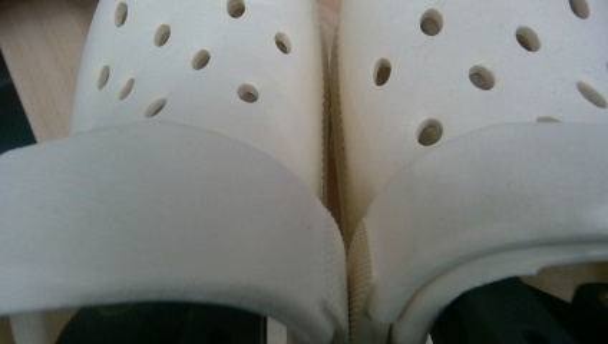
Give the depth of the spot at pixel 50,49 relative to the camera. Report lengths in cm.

24.8

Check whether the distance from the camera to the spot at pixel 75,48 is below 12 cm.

No

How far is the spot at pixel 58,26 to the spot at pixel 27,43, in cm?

2.7

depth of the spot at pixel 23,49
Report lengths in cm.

25.2

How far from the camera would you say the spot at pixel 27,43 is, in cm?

25.3

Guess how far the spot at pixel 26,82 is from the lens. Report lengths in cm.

24.2

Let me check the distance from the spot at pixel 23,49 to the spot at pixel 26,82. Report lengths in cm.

3.3

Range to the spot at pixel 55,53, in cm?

24.7

